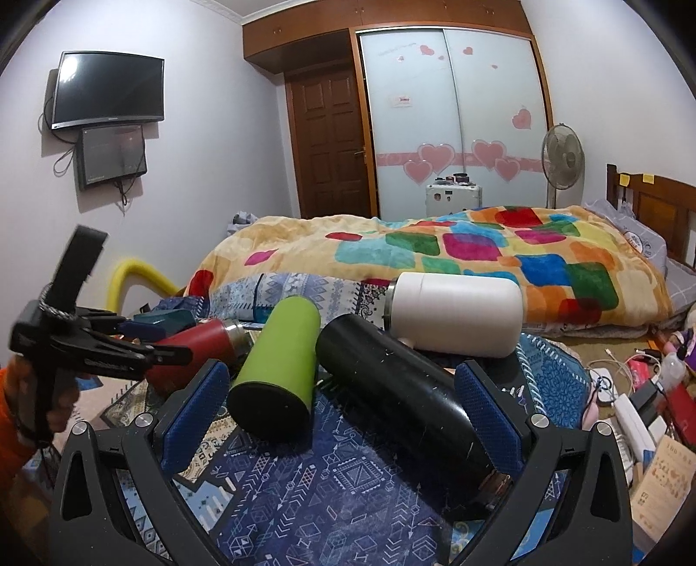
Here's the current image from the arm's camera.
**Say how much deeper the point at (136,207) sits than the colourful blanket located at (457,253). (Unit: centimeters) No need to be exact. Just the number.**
43

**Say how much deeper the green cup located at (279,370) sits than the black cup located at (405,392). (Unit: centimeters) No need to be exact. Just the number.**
3

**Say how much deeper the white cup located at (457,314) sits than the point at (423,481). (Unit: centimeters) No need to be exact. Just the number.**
9

